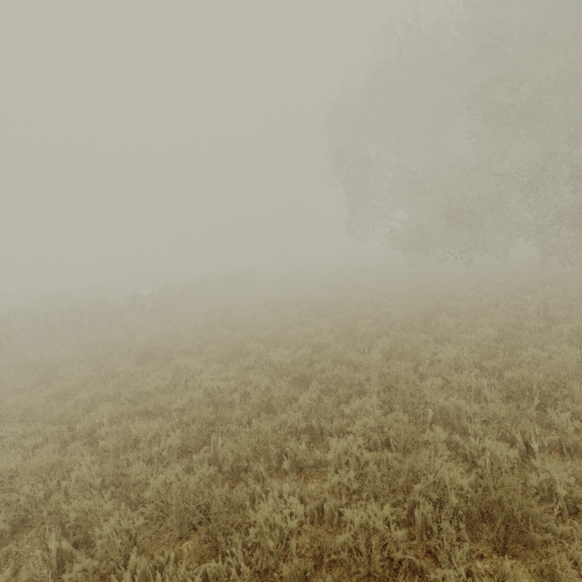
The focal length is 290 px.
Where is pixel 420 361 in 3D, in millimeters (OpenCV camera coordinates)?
(3237, 1761, 7270)

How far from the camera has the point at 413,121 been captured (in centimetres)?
2112

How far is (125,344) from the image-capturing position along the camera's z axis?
37.1ft

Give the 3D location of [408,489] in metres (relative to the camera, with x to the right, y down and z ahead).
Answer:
(1.48, 2.50, 3.66)

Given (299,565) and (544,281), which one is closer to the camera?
(299,565)

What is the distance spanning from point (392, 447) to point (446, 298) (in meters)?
9.96

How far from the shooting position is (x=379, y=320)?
10.6m

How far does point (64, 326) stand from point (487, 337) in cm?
1940

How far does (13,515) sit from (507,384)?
825 centimetres

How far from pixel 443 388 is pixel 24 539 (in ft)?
23.0

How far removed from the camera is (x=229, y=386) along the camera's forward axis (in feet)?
23.2

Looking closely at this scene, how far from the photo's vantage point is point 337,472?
4242 mm

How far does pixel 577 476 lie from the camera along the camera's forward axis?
12.1ft

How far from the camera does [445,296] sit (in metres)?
13.5

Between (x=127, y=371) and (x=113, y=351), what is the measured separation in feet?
9.59

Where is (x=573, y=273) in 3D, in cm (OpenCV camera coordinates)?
(1546, -97, 1593)

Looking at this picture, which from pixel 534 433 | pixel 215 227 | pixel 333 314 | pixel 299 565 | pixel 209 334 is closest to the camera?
pixel 299 565

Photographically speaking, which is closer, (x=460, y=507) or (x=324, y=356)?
(x=460, y=507)

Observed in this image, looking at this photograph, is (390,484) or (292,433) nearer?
(390,484)

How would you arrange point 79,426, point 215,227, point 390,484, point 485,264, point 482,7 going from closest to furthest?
point 390,484
point 79,426
point 482,7
point 485,264
point 215,227

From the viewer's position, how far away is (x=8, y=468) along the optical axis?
453 centimetres

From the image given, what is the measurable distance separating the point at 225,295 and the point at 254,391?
16475 mm
